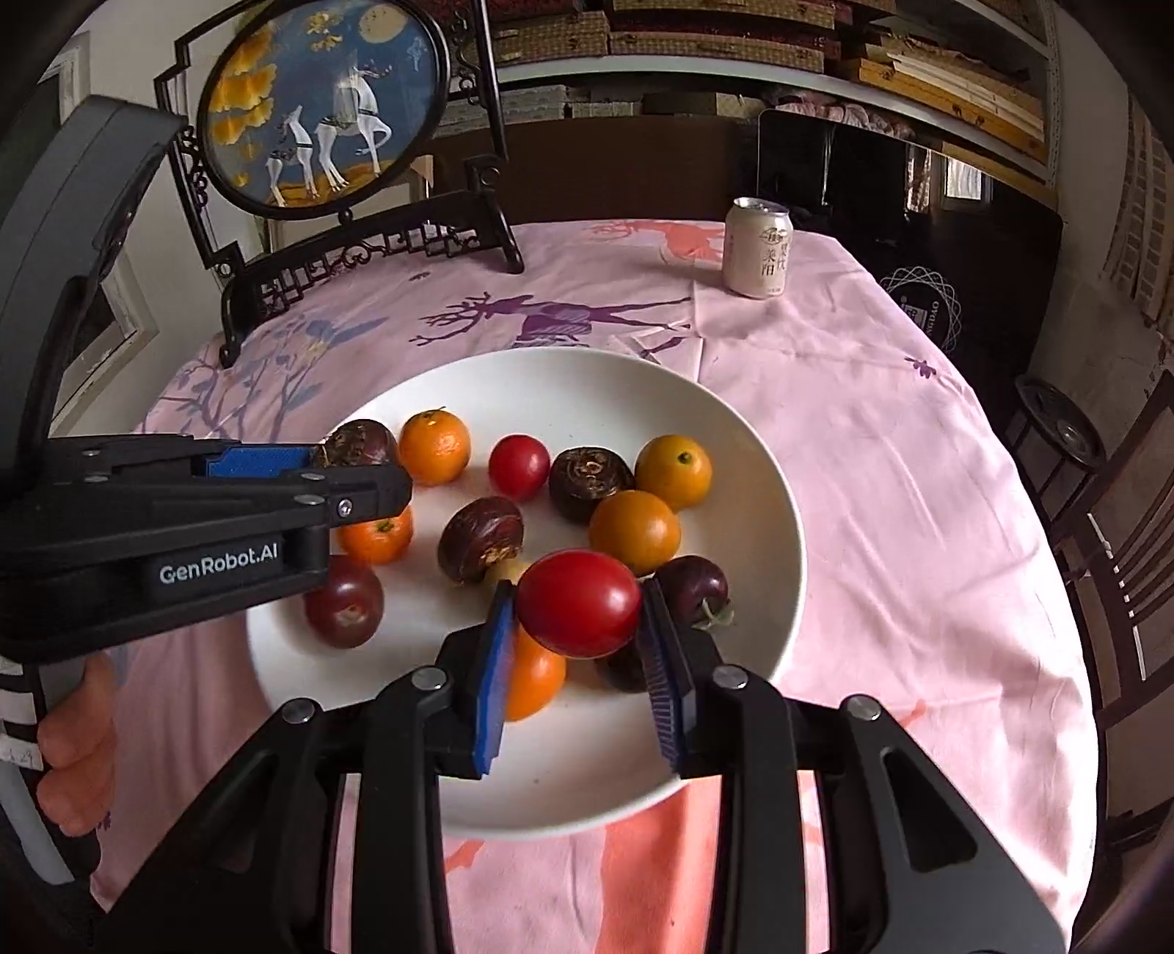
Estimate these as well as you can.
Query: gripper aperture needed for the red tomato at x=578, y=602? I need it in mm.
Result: 32 mm
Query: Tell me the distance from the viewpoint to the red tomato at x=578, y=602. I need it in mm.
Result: 107 mm
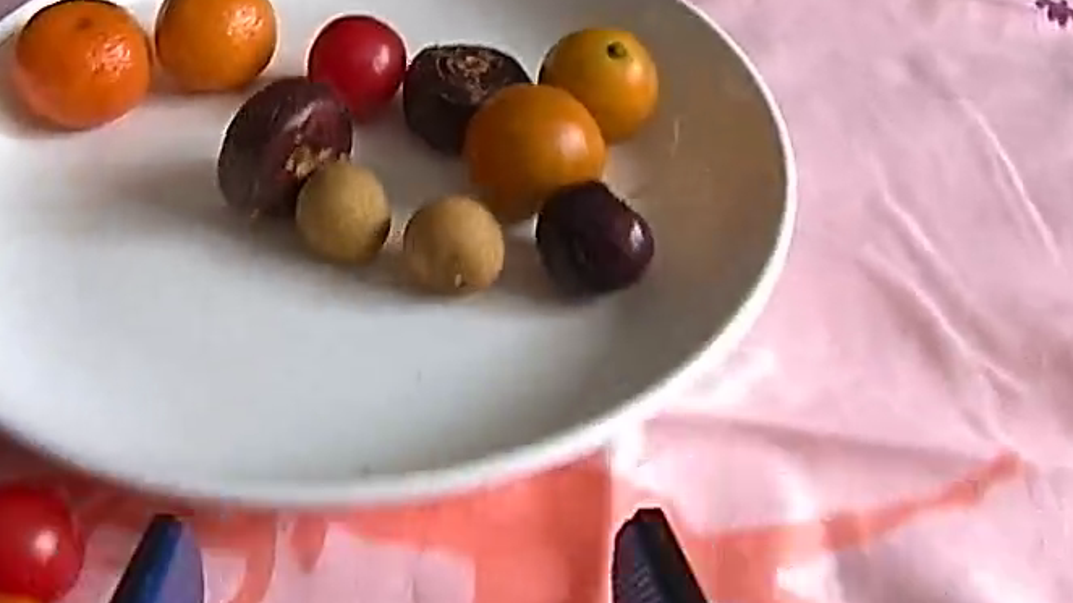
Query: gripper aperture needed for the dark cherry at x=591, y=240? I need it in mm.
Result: 28 mm
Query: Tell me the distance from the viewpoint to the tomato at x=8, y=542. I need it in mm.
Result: 189 mm
